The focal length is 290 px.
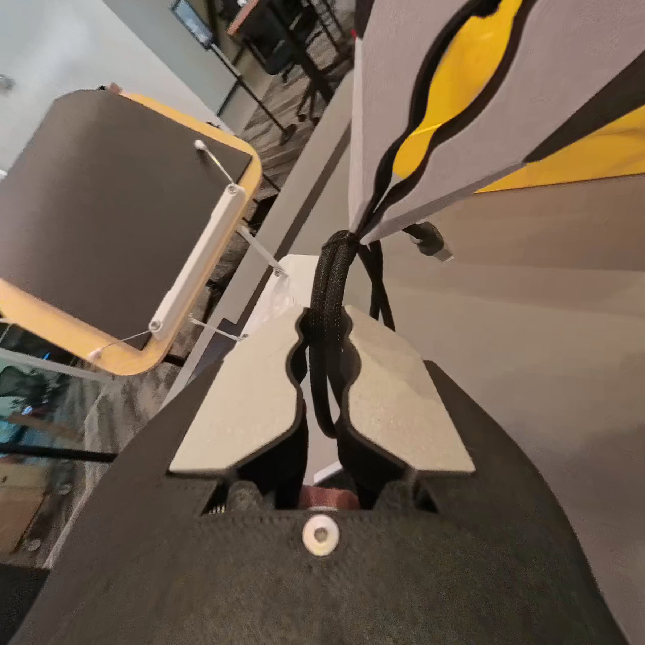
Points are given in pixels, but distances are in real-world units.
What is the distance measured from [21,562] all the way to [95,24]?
5661 millimetres

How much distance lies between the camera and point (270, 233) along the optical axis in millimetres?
673

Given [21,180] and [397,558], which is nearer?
[397,558]

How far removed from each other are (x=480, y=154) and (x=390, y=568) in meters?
0.104

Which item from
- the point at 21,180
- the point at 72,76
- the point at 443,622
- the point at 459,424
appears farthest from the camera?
the point at 72,76

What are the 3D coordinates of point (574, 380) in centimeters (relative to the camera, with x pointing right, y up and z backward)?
(18.5, -4.3, -21.3)

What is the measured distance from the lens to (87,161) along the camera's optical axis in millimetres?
399

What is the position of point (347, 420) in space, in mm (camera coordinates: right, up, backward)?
(6, -25, -72)

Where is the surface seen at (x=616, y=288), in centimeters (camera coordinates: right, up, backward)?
(22.1, 2.5, -22.0)

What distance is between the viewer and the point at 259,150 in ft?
11.646

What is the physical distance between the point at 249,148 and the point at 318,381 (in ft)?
1.261

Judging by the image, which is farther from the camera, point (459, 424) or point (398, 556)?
point (459, 424)

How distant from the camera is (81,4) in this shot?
3269 mm

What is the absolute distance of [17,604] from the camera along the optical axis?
754 mm

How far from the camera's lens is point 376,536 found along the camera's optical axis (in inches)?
1.87

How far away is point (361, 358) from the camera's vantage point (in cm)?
9.3

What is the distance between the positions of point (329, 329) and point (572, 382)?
0.679 ft

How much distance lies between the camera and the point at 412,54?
0.080 meters

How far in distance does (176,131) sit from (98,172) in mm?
115

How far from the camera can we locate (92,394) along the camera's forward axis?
13.062 ft

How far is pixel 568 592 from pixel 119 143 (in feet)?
1.792

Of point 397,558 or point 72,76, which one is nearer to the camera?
point 397,558

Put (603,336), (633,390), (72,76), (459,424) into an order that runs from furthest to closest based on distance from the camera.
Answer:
(72,76)
(603,336)
(633,390)
(459,424)
